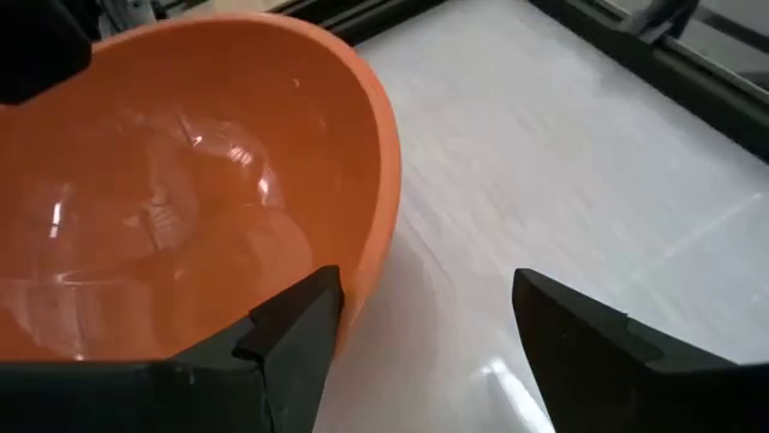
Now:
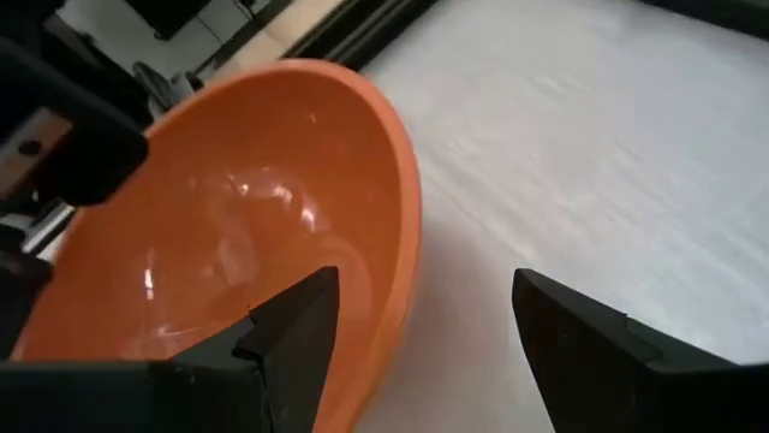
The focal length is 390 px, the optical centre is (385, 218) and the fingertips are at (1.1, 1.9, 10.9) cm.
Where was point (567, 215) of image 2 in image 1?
[518, 243]
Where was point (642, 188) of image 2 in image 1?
[590, 233]
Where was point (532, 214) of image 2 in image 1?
[486, 234]
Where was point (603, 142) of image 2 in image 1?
[565, 184]
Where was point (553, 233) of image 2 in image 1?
[501, 255]
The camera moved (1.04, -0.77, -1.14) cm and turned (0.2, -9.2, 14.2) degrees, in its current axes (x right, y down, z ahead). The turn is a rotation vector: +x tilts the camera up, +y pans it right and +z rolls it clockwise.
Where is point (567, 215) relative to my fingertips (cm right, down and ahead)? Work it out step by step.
In image 1: (518, 243)
Lens distortion: small
With the camera's turn undone = (518, 243) rotated by (-0.2, 9.2, -14.2) degrees = (594, 202)
Disparity in x = 594 − 567 = 27 px
Pixels from centre = 594 − 385 = 209 px
Depth = (focal length × move right − pixels from centre × move ahead) / disparity = (390 × 1.04 − 209 × (-1.14)) / 27 = (405.6 − (-238.26)) / 27 = 643.86 / 27 = 23.8 cm
Right of the camera = (x − centre x) × depth / focal length = (567 − 385) × 23.8 / 390 = 11.1 cm
Down from the camera = (y − centre y) × depth / focal length = (215 − 218) × 23.8 / 390 = -0.2 cm
From the fingertips = (right, down, depth) − fingertips = (11.1, -0.2, 23.8) − (1.1, 1.9, 10.9) = (10.0, -2.1, 12.9) cm
Between the fingers? no
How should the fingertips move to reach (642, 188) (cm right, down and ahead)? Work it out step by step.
In image 1: (590, 233)
Lens distortion: small
With the camera's turn undone = (590, 233) rotated by (-0.2, 9.2, -14.2) degrees = (675, 172)
Disparity in x = 675 − 642 = 33 px
Pixels from centre = 675 − 385 = 290 px
Depth = (focal length × move right − pixels from centre × move ahead) / disparity = (390 × 1.04 − 290 × (-1.14)) / 33 = (405.6 − (-330.6)) / 33 = 736.2 / 33 = 22.3 cm
Right of the camera = (x − centre x) × depth / focal length = (642 − 385) × 22.3 / 390 = 14.7 cm
Down from the camera = (y − centre y) × depth / focal length = (188 − 218) × 22.3 / 390 = -1.7 cm
From the fingertips = (right, down, depth) − fingertips = (14.7, -1.7, 22.3) − (1.1, 1.9, 10.9) = (13.6, -3.6, 11.4) cm
Between the fingers? no
